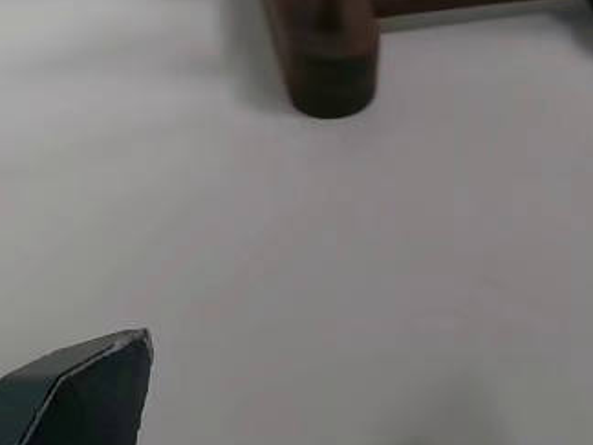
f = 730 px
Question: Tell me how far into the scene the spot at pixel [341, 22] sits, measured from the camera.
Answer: 0.191 metres.

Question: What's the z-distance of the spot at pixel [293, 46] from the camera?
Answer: 0.188 metres.

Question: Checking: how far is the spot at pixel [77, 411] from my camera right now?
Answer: 0.077 metres or so.

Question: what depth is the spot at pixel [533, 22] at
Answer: It's 0.224 metres away.

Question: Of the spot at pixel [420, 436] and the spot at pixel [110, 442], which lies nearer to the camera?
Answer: The spot at pixel [110, 442] is the nearer one.

